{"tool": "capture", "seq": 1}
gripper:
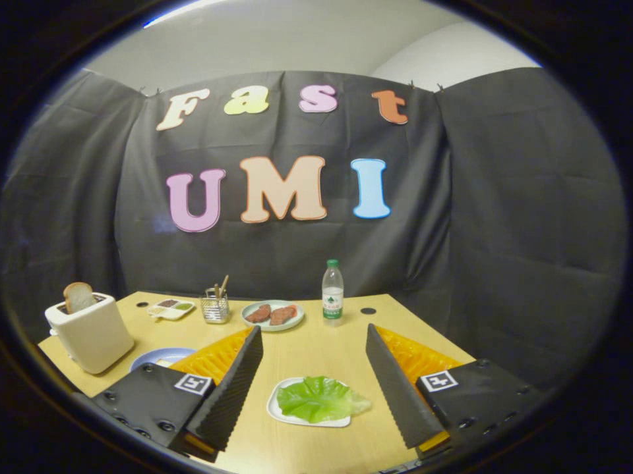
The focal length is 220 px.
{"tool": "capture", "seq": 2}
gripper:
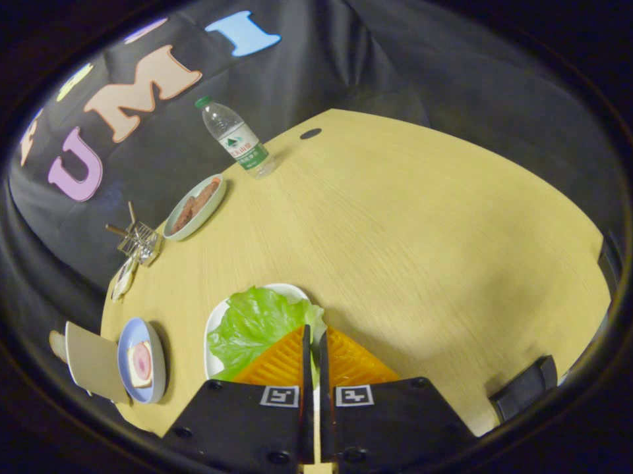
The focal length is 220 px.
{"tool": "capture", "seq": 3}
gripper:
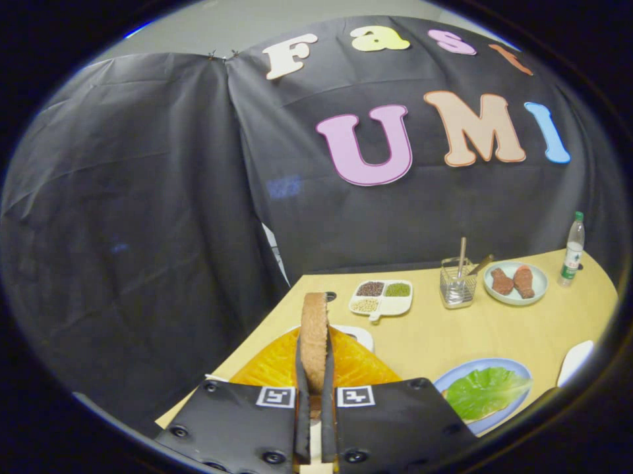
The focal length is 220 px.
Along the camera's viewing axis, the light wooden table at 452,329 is 35 cm out.
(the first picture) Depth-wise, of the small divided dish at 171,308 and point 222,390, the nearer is point 222,390.
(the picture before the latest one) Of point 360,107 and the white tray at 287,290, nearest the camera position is the white tray at 287,290.
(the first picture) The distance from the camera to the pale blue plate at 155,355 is 33 cm.
